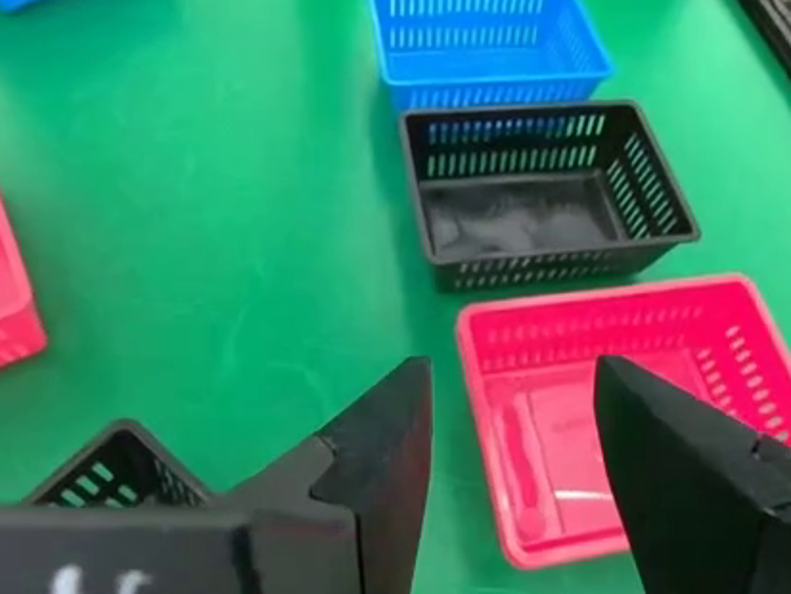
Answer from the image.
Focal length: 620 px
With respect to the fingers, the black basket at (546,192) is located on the right.
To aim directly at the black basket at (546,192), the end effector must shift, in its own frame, down.
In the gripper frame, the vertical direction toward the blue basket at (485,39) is up.
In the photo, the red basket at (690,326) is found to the right of the gripper.
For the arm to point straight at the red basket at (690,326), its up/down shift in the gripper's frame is 8.1cm down.
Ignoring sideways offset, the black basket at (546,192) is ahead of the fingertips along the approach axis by 30.0cm.
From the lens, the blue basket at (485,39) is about 46.9cm away.
